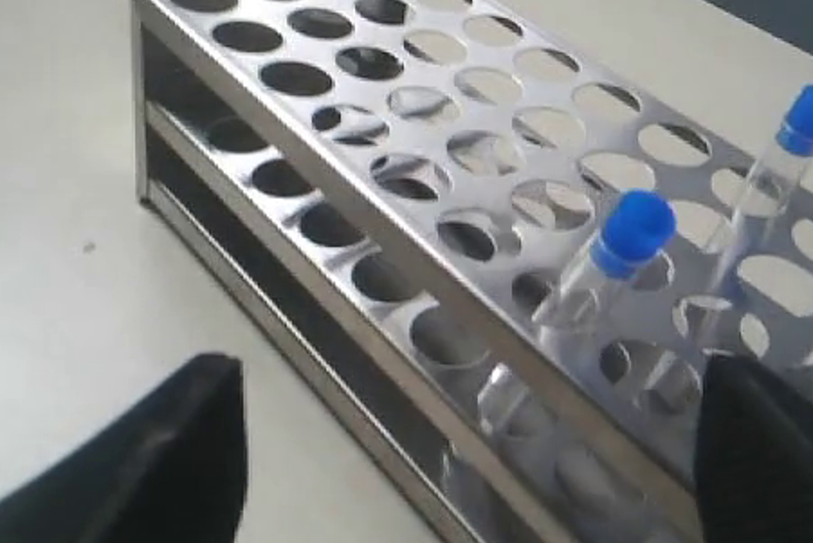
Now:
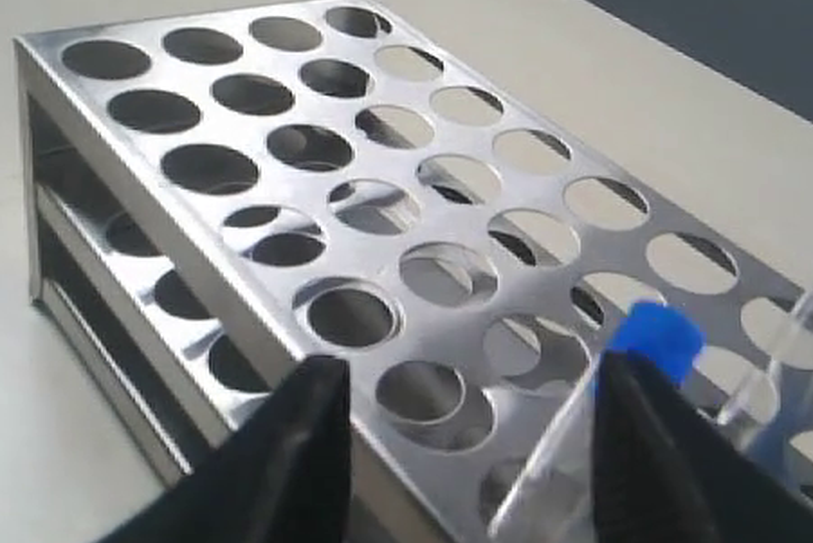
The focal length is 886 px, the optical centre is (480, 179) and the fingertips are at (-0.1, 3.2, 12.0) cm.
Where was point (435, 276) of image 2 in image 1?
[474, 155]
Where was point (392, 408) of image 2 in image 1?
[448, 238]
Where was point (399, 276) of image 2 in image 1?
[447, 155]
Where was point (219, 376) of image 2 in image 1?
[312, 238]
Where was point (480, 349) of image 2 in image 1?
[509, 201]
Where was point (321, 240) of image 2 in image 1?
[385, 132]
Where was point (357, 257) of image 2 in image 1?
[415, 142]
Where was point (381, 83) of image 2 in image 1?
[421, 14]
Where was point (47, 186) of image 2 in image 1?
[156, 102]
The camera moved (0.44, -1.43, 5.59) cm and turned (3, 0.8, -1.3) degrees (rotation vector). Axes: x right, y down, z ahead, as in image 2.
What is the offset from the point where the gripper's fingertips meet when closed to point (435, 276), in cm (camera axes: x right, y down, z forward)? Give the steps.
Match in image 1: (474, 155)
Lens distortion: small
Without the rotation = (474, 155) rotated by (-3, -0.8, 1.3) degrees = (462, 201)
Shift in y = 201 - 276 = -75 px
Pixels from centre = 201 - 179 = 22 px
Depth = (focal length * move down - pixels from centre * move ahead) / shift = (886 * (-1.43) - 22 * 5.59) / (-75) = (-1266.98 - 122.98) / (-75) = -1389.96 / (-75) = 18.5 cm
Right of the camera = (x - centre x) * depth / focal length = (435 - 480) * 18.5 / 886 = -0.9 cm
Down from the camera = (y - centre y) * depth / focal length = (276 - 179) * 18.5 / 886 = 2.0 cm
From the fingertips = (right, down, depth) - fingertips = (-0.9, 2.0, 18.5) - (-0.1, 3.2, 12.0) = (-0.8, -1.2, 6.5) cm
Is that point where the fingertips would close? no
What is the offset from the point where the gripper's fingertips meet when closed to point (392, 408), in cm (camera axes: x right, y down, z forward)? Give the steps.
Match in image 1: (448, 238)
Lens distortion: small
Without the rotation = (448, 238) rotated by (-3, -0.8, 1.3) degrees = (434, 284)
Shift in y = 284 - 408 = -124 px
Pixels from centre = 284 - 179 = 105 px
Depth = (focal length * move down - pixels from centre * move ahead) / shift = (886 * (-1.43) - 105 * 5.59) / (-124) = (-1266.98 - 586.95) / (-124) = -1853.93 / (-124) = 15.0 cm
Right of the camera = (x - centre x) * depth / focal length = (392 - 480) * 15.0 / 886 = -1.5 cm
Down from the camera = (y - centre y) * depth / focal length = (408 - 179) * 15.0 / 886 = 3.9 cm
From the fingertips = (right, down, depth) - fingertips = (-1.5, 3.9, 15.0) - (-0.1, 3.2, 12.0) = (-1.4, 0.7, 3.0) cm
Is that point where the fingertips would close? no
